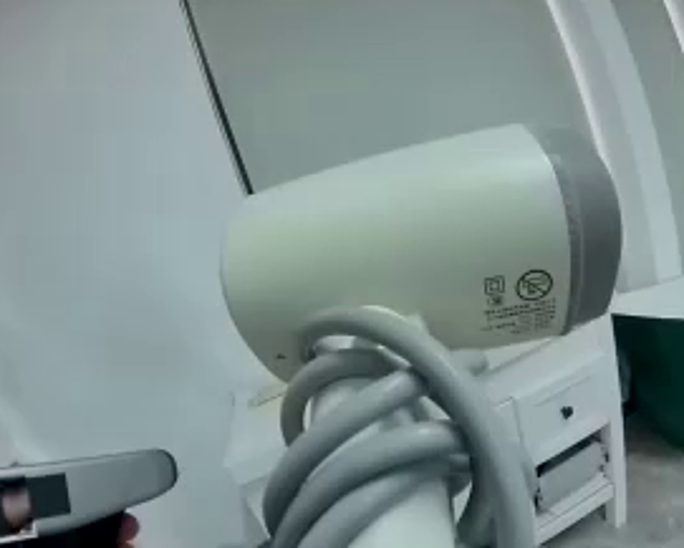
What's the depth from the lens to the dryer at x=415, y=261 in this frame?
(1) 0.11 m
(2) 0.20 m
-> 1
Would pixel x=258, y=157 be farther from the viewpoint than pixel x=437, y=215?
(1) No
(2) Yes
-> 2
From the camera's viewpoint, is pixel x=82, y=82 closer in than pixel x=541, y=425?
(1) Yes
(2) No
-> 2
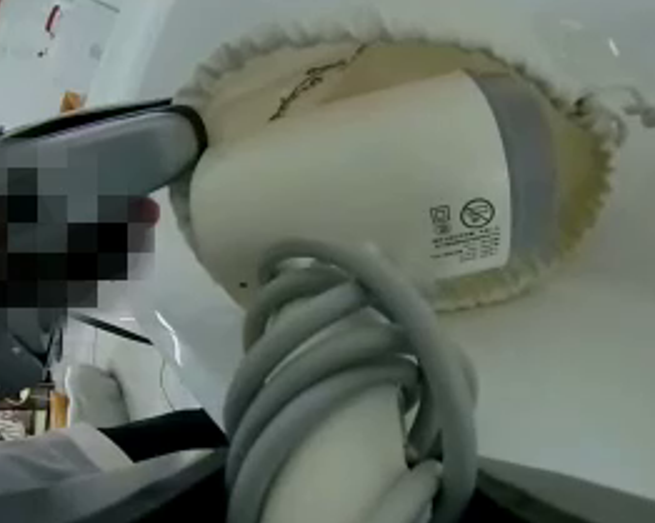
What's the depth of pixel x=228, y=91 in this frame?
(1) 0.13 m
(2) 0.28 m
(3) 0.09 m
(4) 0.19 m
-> 1
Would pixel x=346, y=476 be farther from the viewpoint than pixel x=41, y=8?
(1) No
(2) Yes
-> 1
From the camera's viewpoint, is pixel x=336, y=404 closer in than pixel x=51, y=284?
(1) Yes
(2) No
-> 1
